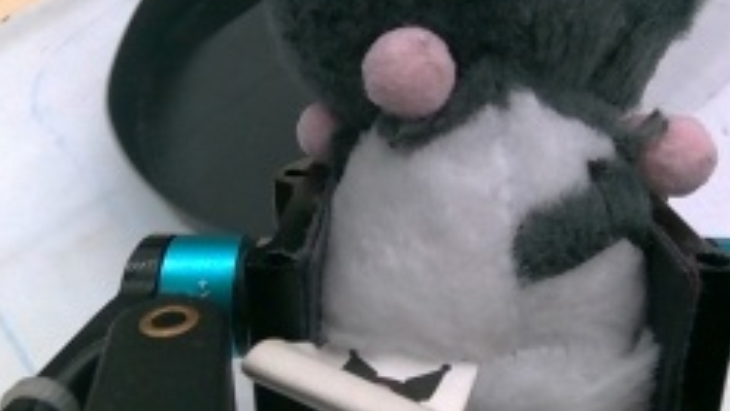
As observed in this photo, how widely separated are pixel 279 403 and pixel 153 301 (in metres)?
0.019

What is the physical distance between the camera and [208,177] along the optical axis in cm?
26.6

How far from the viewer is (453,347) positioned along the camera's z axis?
7.0 cm

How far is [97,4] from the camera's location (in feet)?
1.028

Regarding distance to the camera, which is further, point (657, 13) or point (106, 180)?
point (106, 180)

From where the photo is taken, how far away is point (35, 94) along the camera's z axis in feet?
0.964

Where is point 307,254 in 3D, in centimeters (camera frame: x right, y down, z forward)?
(-0.6, 0.6, 7.8)

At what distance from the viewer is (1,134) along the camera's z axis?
0.286 meters

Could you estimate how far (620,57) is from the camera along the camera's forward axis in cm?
6.5

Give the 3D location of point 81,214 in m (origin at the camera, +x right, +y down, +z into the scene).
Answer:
(-0.109, 0.003, 0.266)

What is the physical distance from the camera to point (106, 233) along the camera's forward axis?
262 mm

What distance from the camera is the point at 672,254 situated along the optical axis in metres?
0.074

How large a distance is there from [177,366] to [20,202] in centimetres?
23.7

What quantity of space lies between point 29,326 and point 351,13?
0.228 meters

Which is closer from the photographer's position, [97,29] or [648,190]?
[648,190]

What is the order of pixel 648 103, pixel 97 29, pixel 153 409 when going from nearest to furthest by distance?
pixel 153 409 < pixel 648 103 < pixel 97 29

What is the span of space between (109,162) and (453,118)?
241 mm

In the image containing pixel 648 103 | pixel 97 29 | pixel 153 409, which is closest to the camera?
pixel 153 409

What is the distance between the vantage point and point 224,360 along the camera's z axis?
0.222 feet

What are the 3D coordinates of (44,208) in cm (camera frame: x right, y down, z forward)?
(-12.5, 0.1, 26.9)

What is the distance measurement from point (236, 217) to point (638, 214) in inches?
8.21

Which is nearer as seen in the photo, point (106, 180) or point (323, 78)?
point (323, 78)
